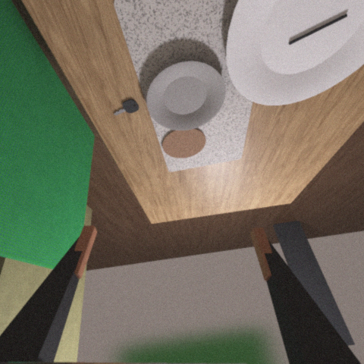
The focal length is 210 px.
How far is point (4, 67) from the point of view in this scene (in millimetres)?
612

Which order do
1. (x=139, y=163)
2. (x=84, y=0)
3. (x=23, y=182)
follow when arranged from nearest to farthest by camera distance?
(x=84, y=0) < (x=139, y=163) < (x=23, y=182)

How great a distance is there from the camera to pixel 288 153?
0.599 meters

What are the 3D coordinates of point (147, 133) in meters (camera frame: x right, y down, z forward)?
(-0.078, -0.107, 0.458)

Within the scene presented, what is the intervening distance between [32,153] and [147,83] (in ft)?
1.815

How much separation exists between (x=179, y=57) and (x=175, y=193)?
449 millimetres

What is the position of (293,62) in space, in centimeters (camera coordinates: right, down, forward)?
(18.8, -20.3, 35.9)

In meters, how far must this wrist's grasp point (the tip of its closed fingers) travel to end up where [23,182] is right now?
0.678

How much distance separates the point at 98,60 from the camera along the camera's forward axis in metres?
0.315

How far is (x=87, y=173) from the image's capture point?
3.525 ft

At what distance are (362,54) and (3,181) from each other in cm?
83.9

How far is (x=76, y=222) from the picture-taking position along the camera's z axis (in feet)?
2.923

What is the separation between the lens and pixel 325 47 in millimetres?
345

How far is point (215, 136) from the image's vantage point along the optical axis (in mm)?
495

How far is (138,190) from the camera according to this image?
2.159ft

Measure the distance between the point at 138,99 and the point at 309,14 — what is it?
0.287 m

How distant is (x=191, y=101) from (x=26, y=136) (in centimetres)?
59.4

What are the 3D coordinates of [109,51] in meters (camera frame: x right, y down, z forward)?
(-0.109, -0.195, 0.305)

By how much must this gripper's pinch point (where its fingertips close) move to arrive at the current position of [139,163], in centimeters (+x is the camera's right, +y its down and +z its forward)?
(-10.7, -8.2, 39.8)

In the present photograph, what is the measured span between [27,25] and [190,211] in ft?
3.075

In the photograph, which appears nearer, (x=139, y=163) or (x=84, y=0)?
(x=84, y=0)

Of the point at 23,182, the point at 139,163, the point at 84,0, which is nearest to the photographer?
the point at 84,0

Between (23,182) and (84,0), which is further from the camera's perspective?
(23,182)

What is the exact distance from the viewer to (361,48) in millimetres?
347
